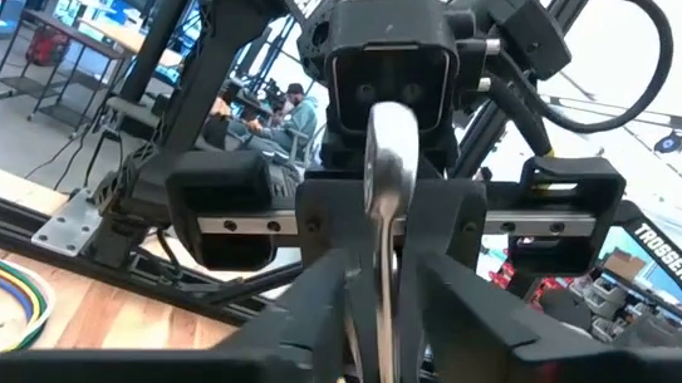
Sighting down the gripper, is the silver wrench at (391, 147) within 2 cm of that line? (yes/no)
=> no
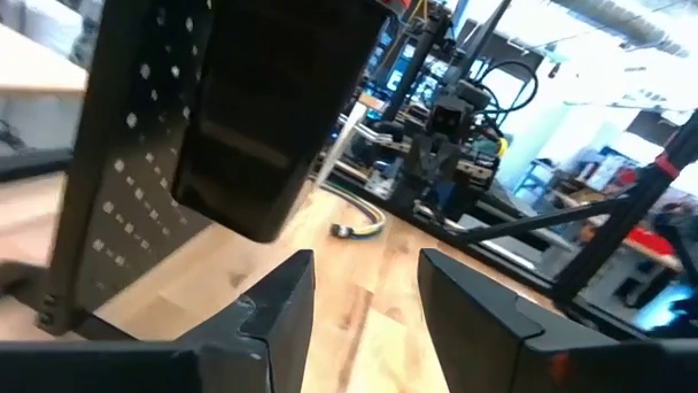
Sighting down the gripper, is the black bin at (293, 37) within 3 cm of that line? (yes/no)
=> no
